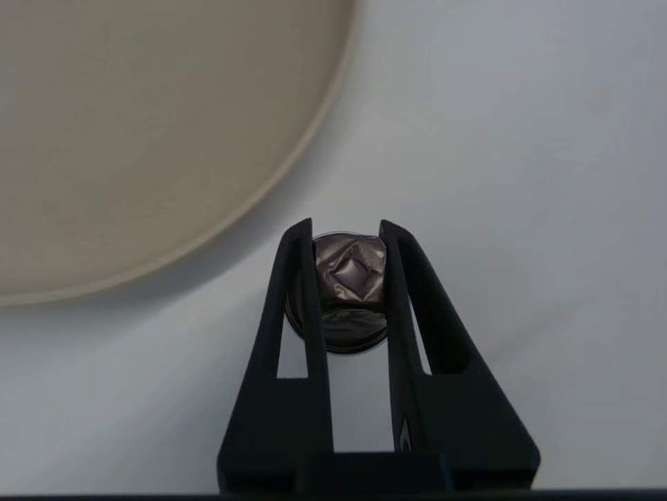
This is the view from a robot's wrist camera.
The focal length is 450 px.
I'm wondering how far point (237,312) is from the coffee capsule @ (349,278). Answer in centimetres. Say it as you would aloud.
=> Six centimetres.
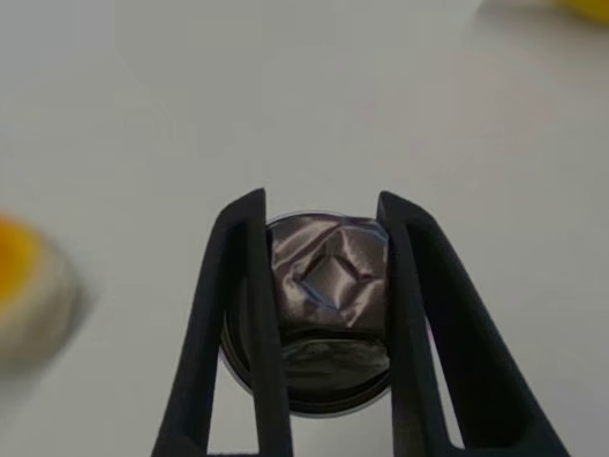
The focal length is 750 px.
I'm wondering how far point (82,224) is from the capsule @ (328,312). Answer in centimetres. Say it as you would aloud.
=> Twenty-two centimetres.
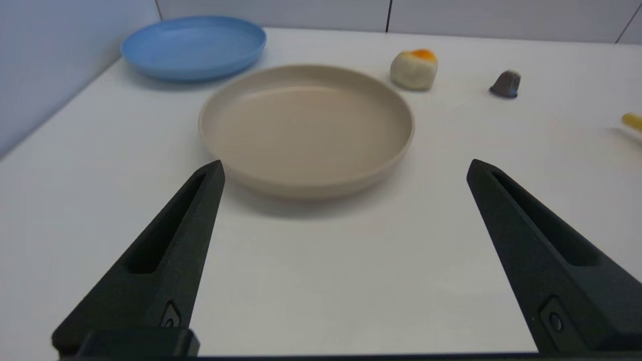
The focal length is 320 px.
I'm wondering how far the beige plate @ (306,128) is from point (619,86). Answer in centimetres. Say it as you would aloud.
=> Forty-five centimetres.
